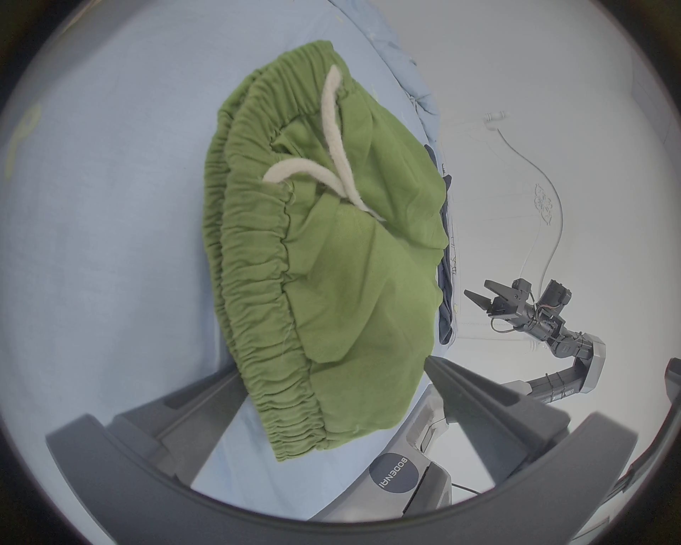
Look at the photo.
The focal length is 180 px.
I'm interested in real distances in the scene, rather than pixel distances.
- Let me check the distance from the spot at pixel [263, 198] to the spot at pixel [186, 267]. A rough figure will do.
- 4cm or so.
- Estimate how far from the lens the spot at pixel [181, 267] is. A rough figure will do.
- 6cm from the camera.
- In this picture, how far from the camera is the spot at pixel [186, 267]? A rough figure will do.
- The camera is 6cm from the spot at pixel [186, 267].
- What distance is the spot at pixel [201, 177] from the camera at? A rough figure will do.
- Roughly 7cm.
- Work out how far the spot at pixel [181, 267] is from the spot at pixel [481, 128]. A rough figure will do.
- 153cm or so.
